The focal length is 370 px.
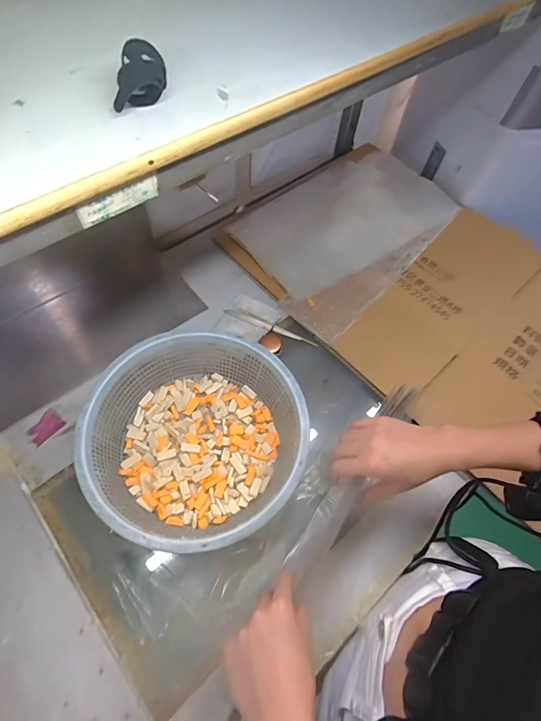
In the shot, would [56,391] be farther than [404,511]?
Yes

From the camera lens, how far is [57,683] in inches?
14.70

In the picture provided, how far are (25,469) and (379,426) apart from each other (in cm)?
43.9

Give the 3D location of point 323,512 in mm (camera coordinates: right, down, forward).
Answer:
(68, 198, 484)

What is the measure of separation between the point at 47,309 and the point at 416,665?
631 millimetres

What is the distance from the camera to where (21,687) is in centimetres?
36.8

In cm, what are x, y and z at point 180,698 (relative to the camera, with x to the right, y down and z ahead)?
(-9.1, 34.2, 37.8)

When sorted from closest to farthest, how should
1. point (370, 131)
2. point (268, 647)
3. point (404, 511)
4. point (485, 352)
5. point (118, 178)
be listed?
point (118, 178) → point (268, 647) → point (404, 511) → point (485, 352) → point (370, 131)

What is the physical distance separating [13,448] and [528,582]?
59.4cm

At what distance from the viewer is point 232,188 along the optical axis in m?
0.706

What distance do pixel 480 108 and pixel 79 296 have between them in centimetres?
71.2

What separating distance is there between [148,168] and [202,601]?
43.9cm

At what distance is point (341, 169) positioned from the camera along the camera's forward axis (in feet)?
2.374

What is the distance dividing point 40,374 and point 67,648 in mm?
387

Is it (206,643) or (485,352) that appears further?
(485,352)

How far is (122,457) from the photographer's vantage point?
1.568 feet

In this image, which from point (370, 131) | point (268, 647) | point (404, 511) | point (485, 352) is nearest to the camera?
point (268, 647)

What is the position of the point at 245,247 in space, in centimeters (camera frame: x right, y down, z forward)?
(-4.3, -19.4, 64.3)

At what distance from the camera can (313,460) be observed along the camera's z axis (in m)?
0.522

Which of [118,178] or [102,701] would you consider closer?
[118,178]

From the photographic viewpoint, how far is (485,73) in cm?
53.8

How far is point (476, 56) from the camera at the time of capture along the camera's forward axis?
507 millimetres

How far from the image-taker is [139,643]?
39.7 centimetres
